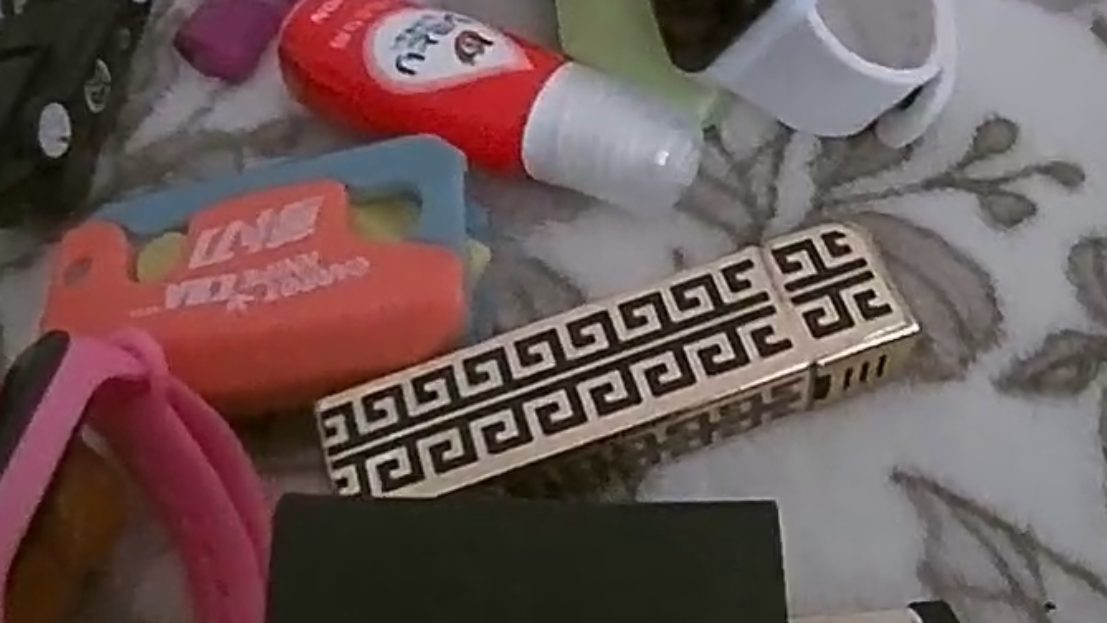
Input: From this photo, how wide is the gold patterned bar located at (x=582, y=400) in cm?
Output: 2.3 centimeters
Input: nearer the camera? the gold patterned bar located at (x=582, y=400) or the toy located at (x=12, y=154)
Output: the gold patterned bar
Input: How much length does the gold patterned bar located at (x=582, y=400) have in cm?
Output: 7.7 centimeters
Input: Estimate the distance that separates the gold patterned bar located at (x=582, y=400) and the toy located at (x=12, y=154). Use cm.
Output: 11.3 centimeters
